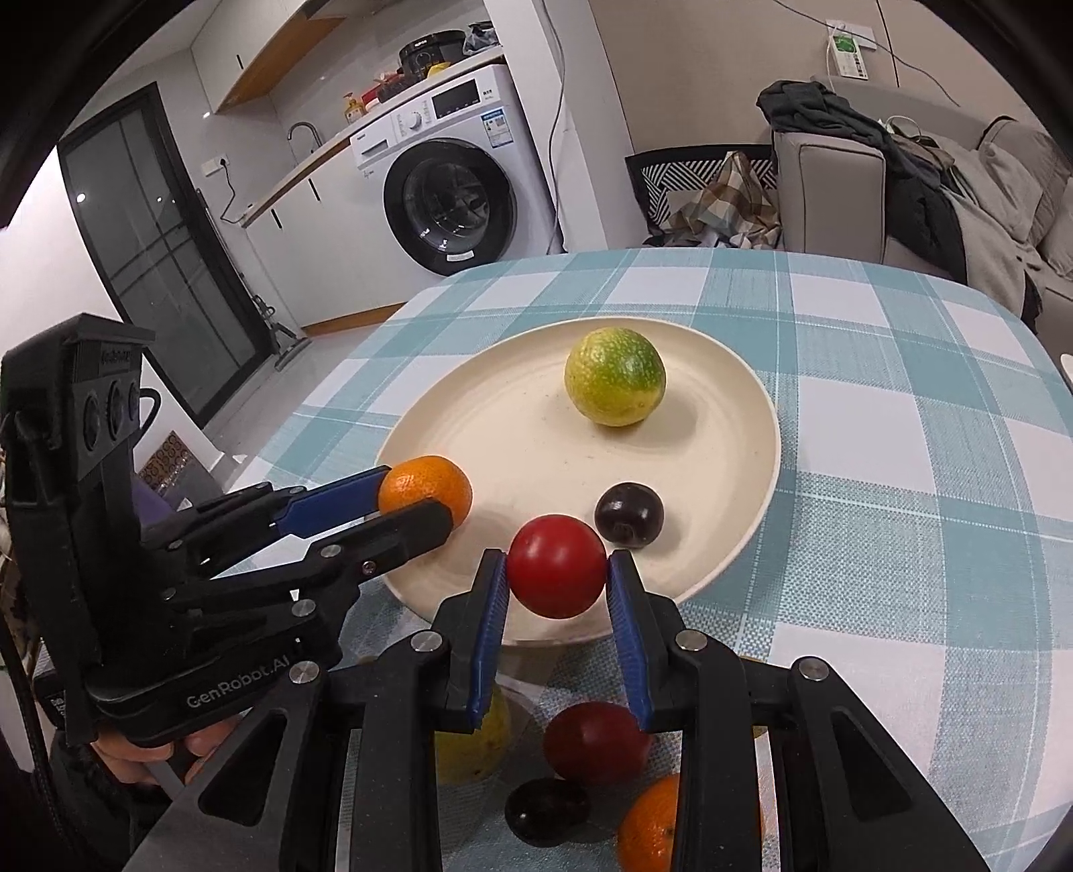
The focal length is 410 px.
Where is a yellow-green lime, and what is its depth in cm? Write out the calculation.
Pixel: (615, 376)
Opposite edges: (578, 341), (650, 413)
Size in the image = sqrt((650 - 578)^2 + (413 - 341)^2) = 102 px
Actual size: about 4.7 cm
Depth = focal length * actual size / size in the image = 410 * 4.7 / 102 = 18.9 cm
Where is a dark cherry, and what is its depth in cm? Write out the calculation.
Pixel: (629, 514)
Opposite edges: (595, 508), (663, 522)
Size in the image = sqrt((663 - 595)^2 + (522 - 508)^2) = 69 px
Actual size: about 2.6 cm
Depth = focal length * actual size / size in the image = 410 * 2.6 / 69 = 15.4 cm
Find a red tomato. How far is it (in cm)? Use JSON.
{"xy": [557, 565], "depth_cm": 10.4}
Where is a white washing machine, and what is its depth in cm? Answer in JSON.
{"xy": [450, 182], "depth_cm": 118.1}
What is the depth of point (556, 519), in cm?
11.4
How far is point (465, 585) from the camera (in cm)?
16.6
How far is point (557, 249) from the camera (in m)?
1.125
